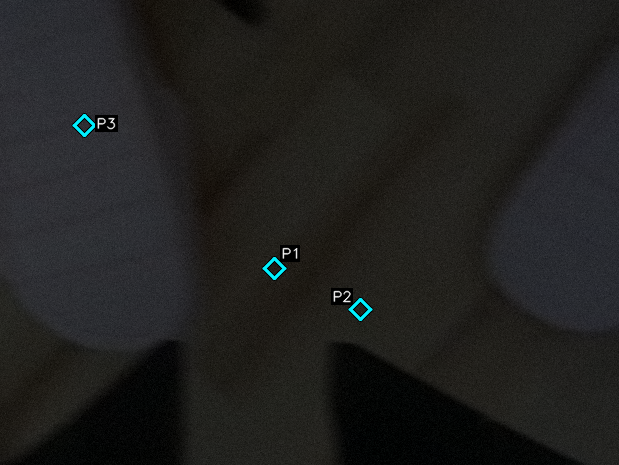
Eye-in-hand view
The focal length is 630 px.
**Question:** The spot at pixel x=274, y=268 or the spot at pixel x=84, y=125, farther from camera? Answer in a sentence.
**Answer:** Ranking the spot at pixel x=274, y=268 and the spot at pixel x=84, y=125 by depth, the farther comes out as the spot at pixel x=274, y=268.

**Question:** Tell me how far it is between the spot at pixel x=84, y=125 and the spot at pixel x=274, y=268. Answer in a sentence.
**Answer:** distance from the spot at pixel x=84, y=125 to the spot at pixel x=274, y=268 is roughly 12.7 cm

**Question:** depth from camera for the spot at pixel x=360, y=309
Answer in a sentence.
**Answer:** In this image, the depth of the spot at pixel x=360, y=309 is roughly 35.0 cm.

